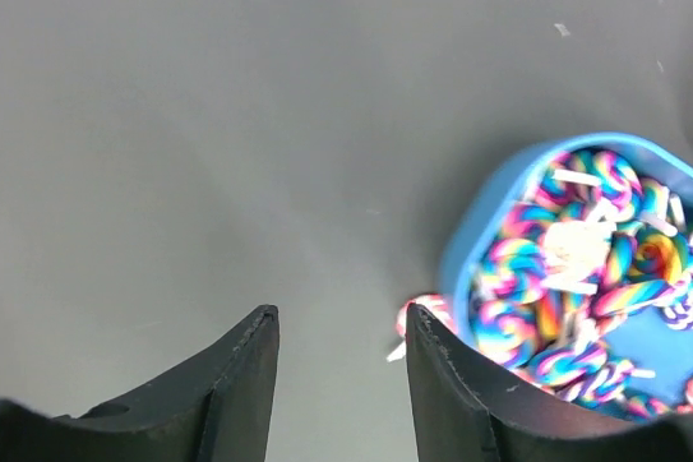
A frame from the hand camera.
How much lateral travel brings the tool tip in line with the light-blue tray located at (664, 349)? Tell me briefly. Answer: 0.149 m right, more or less.
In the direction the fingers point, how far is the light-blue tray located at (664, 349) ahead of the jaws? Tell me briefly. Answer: Approximately 0.032 m.
